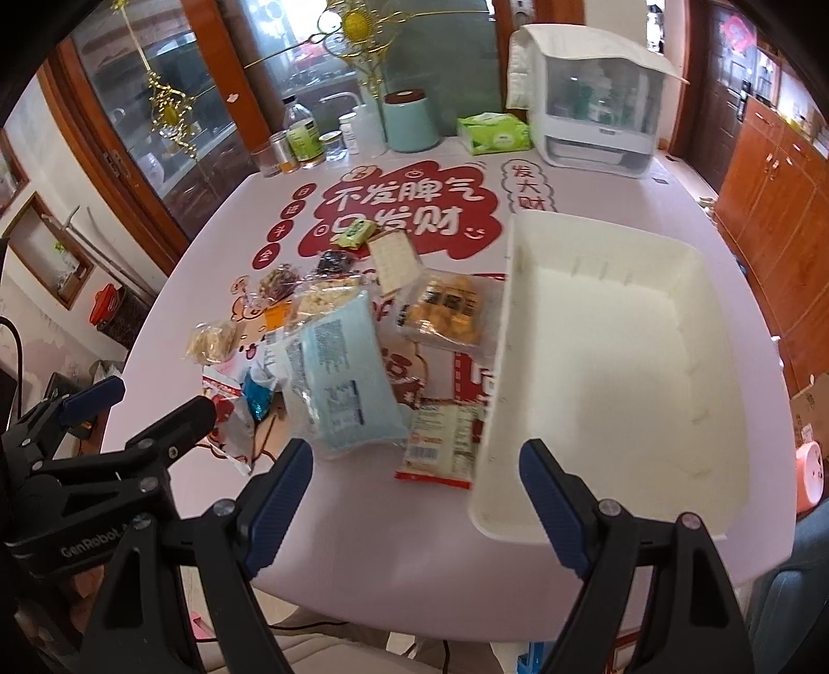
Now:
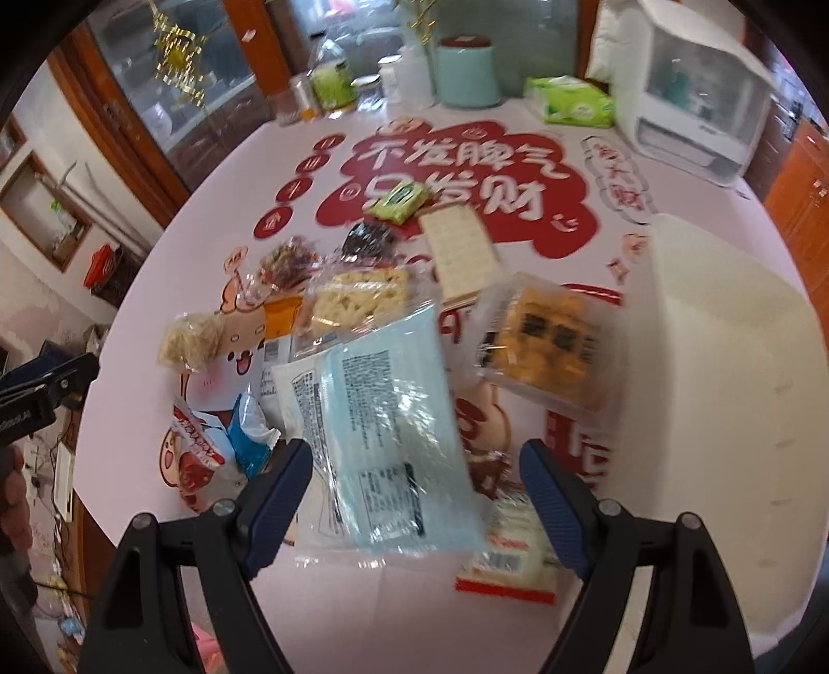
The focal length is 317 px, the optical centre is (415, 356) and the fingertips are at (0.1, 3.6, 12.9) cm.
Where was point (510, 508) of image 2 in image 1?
[426, 414]
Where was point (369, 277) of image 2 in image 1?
[333, 284]
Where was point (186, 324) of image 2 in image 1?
[208, 328]
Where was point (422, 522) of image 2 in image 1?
[362, 415]
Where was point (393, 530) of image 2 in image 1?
[345, 422]
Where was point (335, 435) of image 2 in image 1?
[310, 369]
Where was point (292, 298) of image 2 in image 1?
[284, 304]
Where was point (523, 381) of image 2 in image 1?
[428, 333]
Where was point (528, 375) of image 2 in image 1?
[430, 328]
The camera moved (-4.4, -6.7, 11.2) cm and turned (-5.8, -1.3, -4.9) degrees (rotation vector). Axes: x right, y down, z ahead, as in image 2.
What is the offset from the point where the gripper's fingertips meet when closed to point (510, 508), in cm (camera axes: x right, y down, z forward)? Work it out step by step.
Match in image 1: (426, 414)
Lens distortion: too large to triangulate
Depth ≈ 16.8 cm
Right of the camera ≈ 5.6 cm
Down from the camera ≈ 9.1 cm
Offset = (right, down, depth) − fingertips = (5.6, 9.1, 16.8) − (0.1, 3.6, 12.9) = (5.5, 5.5, 3.9) cm
Between the fingers? no
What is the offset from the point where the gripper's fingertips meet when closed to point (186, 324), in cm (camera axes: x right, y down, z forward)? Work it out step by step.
Match in image 1: (208, 328)
Lens distortion: too large to triangulate
Depth ≈ 24.8 cm
Right of the camera ≈ -22.2 cm
Down from the camera ≈ -3.1 cm
Offset = (right, down, depth) − fingertips = (-22.2, -3.1, 24.8) − (0.1, 3.6, 12.9) = (-22.3, -6.7, 11.9) cm
Between the fingers? no
